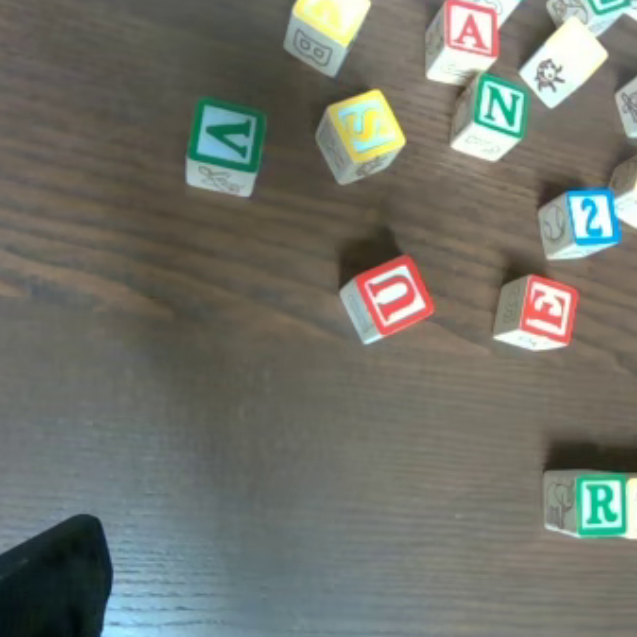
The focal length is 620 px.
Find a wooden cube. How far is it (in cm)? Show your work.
Location: (225, 148)
Edge pixels: (216, 189), (235, 104)
Size in pixels = √((235 − 216)² + (189 − 104)²) = 87 px
Actual size ≈ 3.8 cm
Distance = focal length × actual size ÷ size in pixels = 620 × 3.8 ÷ 87 = 27.1 cm
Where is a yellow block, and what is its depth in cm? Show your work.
Location: (363, 118)
Edge pixels: (354, 99), (380, 156)
Size in pixels = √((380 − 354)² + (156 − 99)²) = 63 px
Actual size ≈ 2.9 cm
Distance = focal length × actual size ÷ size in pixels = 620 × 2.9 ÷ 63 = 28.5 cm
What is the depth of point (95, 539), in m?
0.10
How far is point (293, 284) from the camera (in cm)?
29.8
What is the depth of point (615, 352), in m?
0.35
